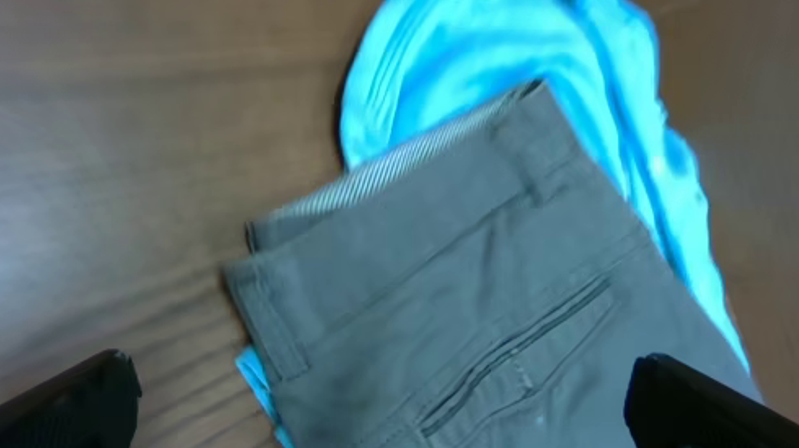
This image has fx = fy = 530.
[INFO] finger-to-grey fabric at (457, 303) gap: 161 millimeters
